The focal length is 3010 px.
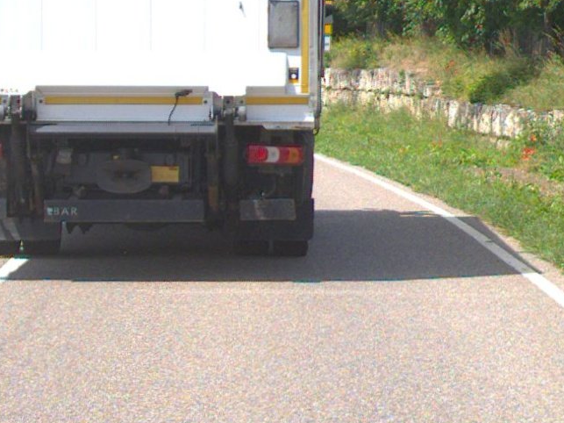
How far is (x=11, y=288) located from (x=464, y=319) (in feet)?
11.3

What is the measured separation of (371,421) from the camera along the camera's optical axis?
1230 cm

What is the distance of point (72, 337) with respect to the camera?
618 inches

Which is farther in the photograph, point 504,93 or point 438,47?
point 438,47

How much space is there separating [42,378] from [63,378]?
0.34ft

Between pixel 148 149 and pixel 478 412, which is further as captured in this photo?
pixel 148 149

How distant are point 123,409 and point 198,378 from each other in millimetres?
1134

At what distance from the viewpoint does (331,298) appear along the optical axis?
18315mm

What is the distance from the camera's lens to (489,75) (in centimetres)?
5760

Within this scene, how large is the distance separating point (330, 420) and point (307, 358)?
249cm

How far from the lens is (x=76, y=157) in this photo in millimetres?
21235

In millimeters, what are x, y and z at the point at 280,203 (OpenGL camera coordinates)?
(-9, 51, -19064)

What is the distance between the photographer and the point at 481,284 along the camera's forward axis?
19359 mm

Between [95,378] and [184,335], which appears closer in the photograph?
[95,378]

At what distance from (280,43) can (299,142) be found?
2.34ft

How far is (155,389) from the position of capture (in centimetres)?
1350

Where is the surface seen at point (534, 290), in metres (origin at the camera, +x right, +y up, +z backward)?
(1.61, -0.50, -19.07)

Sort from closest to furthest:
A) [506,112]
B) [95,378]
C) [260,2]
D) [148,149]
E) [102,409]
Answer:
[102,409], [95,378], [260,2], [148,149], [506,112]

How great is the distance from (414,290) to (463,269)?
1.74 metres

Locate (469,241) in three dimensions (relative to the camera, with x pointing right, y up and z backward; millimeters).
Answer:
(1485, -237, -23776)

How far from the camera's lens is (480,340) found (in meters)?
15.6

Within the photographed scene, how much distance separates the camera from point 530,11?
53.5 meters

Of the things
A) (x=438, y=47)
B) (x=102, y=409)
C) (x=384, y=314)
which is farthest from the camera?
(x=438, y=47)
